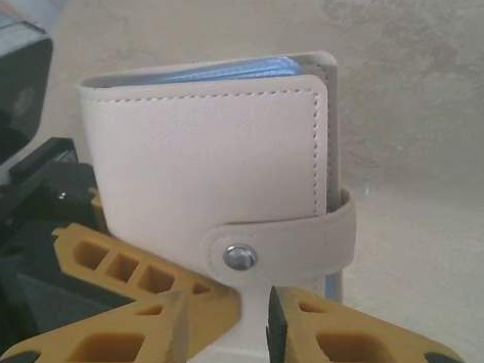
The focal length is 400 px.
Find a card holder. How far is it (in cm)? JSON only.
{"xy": [214, 169], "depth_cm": 11.5}
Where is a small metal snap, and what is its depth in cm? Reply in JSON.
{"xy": [238, 257], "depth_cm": 12.2}
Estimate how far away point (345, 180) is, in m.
0.357
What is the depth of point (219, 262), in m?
0.126
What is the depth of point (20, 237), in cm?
13.1
